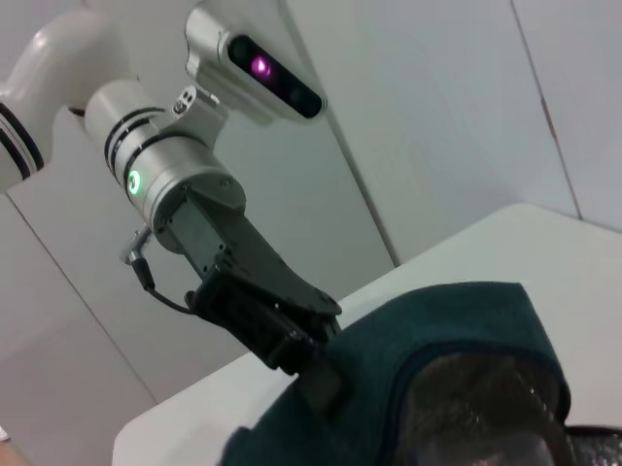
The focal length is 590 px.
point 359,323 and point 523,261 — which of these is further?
point 523,261

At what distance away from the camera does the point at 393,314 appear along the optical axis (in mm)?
261

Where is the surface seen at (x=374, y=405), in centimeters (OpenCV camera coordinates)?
(2.3, 6.9, 23.9)

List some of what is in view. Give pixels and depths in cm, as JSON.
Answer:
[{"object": "bag", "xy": [437, 320], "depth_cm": 25.3}]

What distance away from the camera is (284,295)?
0.924 feet

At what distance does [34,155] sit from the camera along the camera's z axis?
0.42m

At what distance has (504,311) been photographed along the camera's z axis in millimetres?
266

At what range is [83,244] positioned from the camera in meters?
1.38

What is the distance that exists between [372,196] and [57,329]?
0.82 m

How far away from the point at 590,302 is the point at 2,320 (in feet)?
4.34

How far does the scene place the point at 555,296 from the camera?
578mm

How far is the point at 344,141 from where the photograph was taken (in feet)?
4.36

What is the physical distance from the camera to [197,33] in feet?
1.09

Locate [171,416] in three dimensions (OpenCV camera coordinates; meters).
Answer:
(-0.171, 0.212, 0.693)

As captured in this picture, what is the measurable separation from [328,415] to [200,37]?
216 millimetres

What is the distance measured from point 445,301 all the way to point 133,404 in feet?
4.73

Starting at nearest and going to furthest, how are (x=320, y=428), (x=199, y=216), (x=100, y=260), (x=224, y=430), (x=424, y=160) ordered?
(x=320, y=428)
(x=199, y=216)
(x=224, y=430)
(x=424, y=160)
(x=100, y=260)

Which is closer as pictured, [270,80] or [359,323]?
[359,323]
